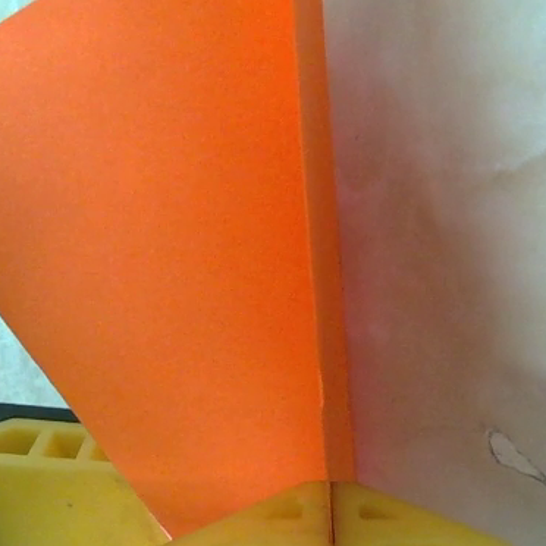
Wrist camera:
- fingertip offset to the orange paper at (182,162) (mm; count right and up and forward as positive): -25, 49, 32
